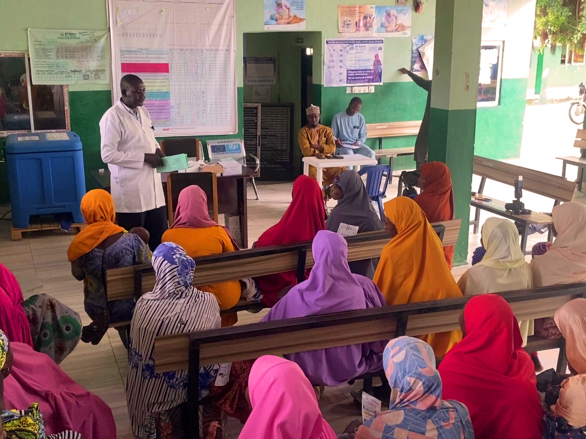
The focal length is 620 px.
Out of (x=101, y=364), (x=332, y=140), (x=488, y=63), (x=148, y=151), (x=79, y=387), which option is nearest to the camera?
(x=79, y=387)

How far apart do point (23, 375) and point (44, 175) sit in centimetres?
466

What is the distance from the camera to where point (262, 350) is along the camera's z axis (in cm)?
267

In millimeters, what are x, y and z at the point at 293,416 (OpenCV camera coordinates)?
(0, 534, 1690)

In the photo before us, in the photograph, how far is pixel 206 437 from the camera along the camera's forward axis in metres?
2.72

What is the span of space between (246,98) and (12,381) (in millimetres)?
8425

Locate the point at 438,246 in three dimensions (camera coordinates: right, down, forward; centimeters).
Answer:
(77, 15, 333)

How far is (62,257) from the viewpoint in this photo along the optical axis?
6.05m

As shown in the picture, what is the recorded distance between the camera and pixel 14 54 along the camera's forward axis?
705 centimetres

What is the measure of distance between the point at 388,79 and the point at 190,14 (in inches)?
131

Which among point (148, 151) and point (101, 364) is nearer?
point (101, 364)

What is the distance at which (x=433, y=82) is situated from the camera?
224 inches

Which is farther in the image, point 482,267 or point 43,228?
point 43,228

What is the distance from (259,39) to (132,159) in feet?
18.5

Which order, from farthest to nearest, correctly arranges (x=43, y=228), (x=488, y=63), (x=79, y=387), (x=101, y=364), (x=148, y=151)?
1. (x=488, y=63)
2. (x=43, y=228)
3. (x=148, y=151)
4. (x=101, y=364)
5. (x=79, y=387)

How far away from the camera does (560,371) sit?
3.47 m

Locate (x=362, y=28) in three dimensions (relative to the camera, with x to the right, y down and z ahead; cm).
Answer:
(101, -278, 908)

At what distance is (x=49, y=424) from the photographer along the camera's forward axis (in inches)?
90.5

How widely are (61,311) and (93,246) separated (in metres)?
0.49

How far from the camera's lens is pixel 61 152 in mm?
6583

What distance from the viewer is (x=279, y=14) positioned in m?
8.37

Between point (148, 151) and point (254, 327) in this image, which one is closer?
point (254, 327)

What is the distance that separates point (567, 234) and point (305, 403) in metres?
2.39
